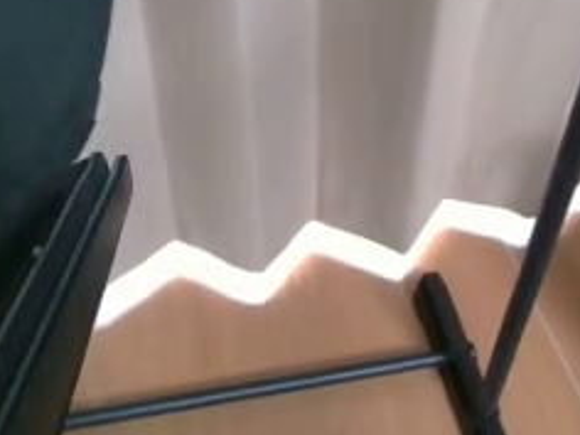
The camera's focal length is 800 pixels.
Seen from the camera, the spot at (180,315) lies at a depth of one hundred two centimetres.
Between the spot at (131,92) and the spot at (305,303), the nearer to the camera turns out to be the spot at (131,92).
Between the spot at (249,419) and the spot at (234,217), the distance is twenty-four centimetres.
Measured from the camera, the spot at (561,391) is ninety-four centimetres away.
Taking depth into account, the spot at (180,315) and the spot at (305,303) are sixteen centimetres apart.
Along the camera's viewing axis, the spot at (259,298) is one hundred four centimetres out.
In the real scene, the spot at (561,391) and the spot at (259,298) are separated by thirty-nine centimetres, point to point.
